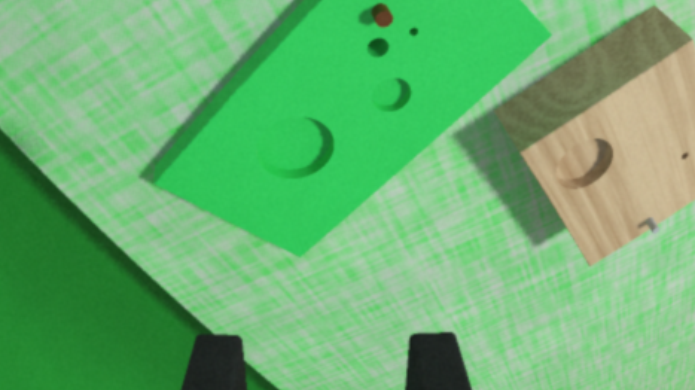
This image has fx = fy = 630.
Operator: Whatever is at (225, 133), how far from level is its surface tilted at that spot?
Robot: 0 degrees
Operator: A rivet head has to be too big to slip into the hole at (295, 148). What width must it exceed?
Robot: 3.7 cm
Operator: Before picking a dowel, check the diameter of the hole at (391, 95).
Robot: 1.9 cm
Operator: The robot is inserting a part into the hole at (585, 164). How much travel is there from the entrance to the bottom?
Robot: 0.8 cm
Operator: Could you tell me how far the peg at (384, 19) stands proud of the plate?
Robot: 0.8 cm
